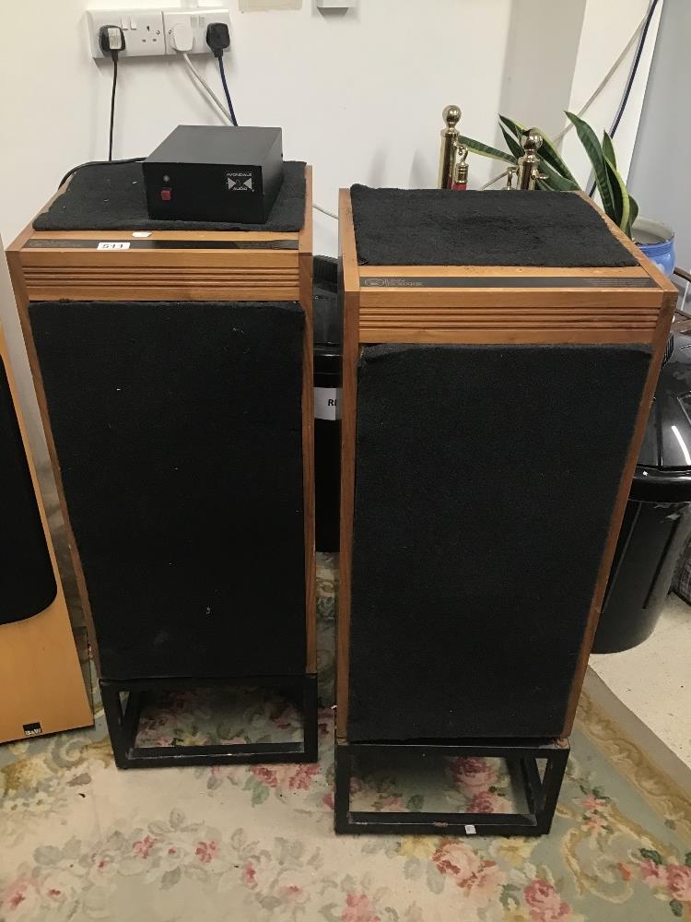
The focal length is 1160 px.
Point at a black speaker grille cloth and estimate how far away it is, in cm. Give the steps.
Position in the image: (481, 531)
Opposite edges: (431, 736), (525, 346)
Size in pixels = sqrt((525 - 431)**2 + (736 - 346)**2) = 401 px
Real size ~ 56.5 cm
Distance from the camera = focal length * real size / size in pixels = 1160 * 56.5 / 401 = 163.4 cm
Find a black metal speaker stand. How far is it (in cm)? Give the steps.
Position in the image: (460, 822)
Opposite edges: (336, 797), (561, 782)
Size in pixels = sqrt((561 - 336)**2 + (797 - 782)**2) = 225 px
Real size ~ 37.1 cm
Distance from the camera = focal length * real size / size in pixels = 1160 * 37.1 / 225 = 191.3 cm
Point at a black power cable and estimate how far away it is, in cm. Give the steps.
Position in the image: (113, 50)
Opposite edges: (111, 26), (111, 159)
Size in pixels = 159 - 26 = 133 px
Real size ~ 24.2 cm
Distance from the camera = focal length * real size / size in pixels = 1160 * 24.2 / 133 = 211.1 cm
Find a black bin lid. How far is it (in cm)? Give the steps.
Position in the image: (326, 307)
Opposite edges: (324, 256), (328, 354)
Size in pixels = sqrt((328 - 324)**2 + (354 - 256)**2) = 98 px
Real size ~ 16.9 cm
Distance from the camera = focal length * real size / size in pixels = 1160 * 16.9 / 98 = 200.0 cm
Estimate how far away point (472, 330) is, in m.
1.508
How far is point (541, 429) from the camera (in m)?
1.554
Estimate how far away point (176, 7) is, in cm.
213.9
